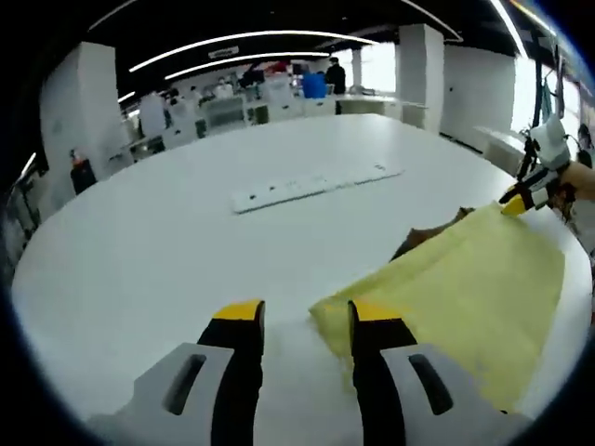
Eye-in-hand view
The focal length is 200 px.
How far is the white bench located at x=167, y=242 from me, looking through this camera? A rough figure will do. Tell me briefly.
Answer:
Around 21 cm.
depth from camera for the template located at x=416, y=239
A rough figure will do. Tell me briefly.
Answer:
19 cm.
depth from camera for pixel x=156, y=327
A rough figure will do. Tell me briefly.
Answer:
Around 12 cm.
What's the distance from my viewpoint to pixel x=273, y=153? A rough figure will do. Tell me briefly.
Answer:
About 42 cm.
What's the as-the-crow-flies distance from the pale strip located at x=312, y=184 to the garment located at x=466, y=297? A rough figure will do. Tell me briefly.
Answer:
Just about 25 cm.
